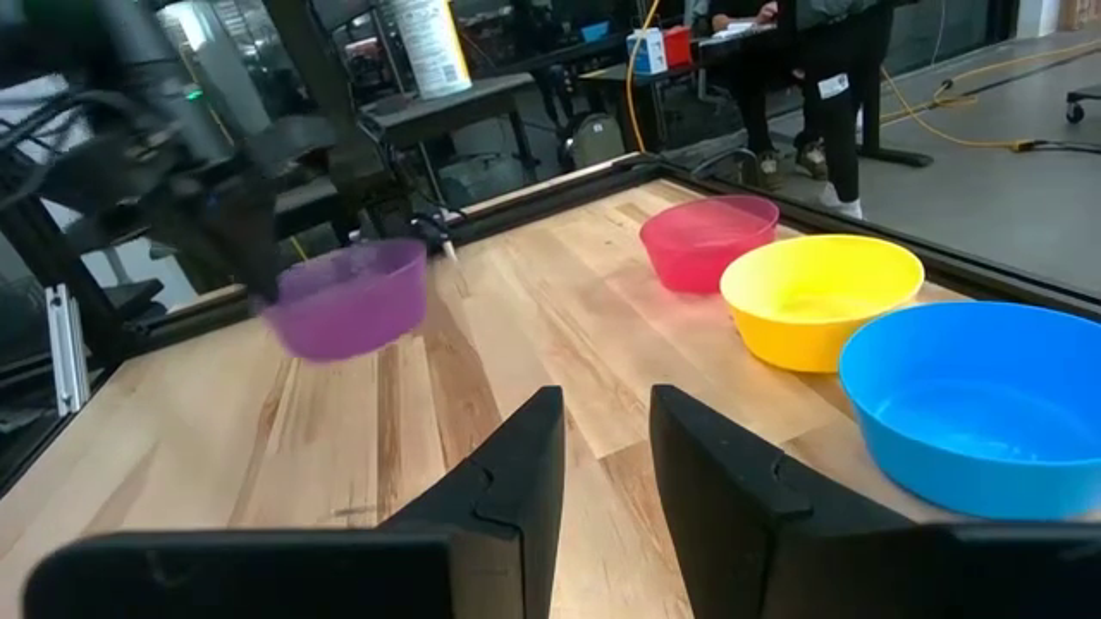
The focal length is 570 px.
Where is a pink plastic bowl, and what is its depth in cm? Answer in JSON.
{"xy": [713, 224], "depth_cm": 55.2}
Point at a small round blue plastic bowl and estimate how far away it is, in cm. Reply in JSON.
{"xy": [969, 375], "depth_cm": 30.4}
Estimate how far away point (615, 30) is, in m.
3.216
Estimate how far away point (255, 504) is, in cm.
37.3
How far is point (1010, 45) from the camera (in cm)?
380.0
